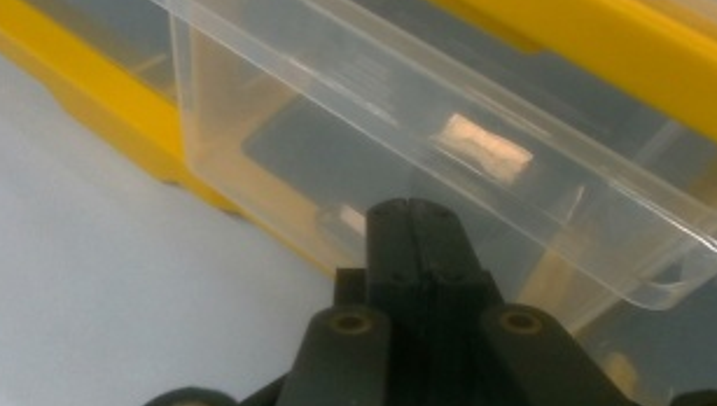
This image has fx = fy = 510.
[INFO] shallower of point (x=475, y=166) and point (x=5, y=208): point (x=475, y=166)
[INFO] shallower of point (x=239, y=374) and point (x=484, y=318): point (x=484, y=318)
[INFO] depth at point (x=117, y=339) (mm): 147
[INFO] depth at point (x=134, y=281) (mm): 158
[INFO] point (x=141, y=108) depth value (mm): 169
